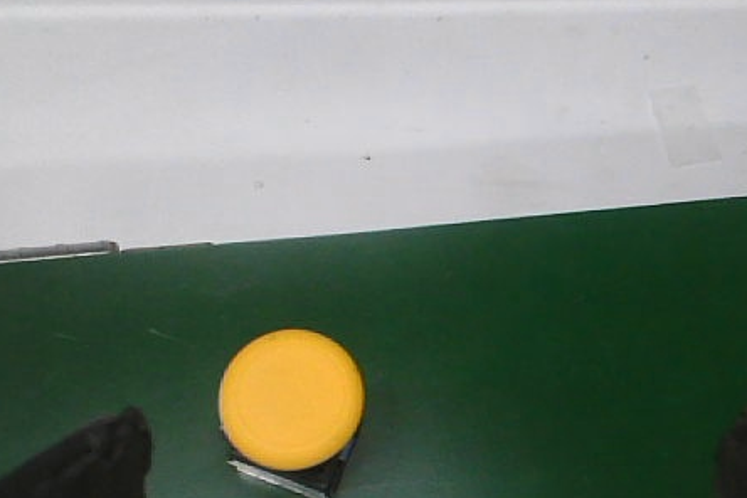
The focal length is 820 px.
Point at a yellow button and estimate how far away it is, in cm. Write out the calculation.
Pixel: (291, 394)
Endpoints: (219, 400), (364, 400)
Size in the image = 364 − 219 = 145 px
Physical size ≈ 4.2 cm
Depth = focal length × physical size / size in the image = 820 × 4.2 / 145 = 23.8 cm
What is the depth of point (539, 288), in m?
0.321
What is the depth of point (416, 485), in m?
0.287
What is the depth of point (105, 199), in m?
0.379
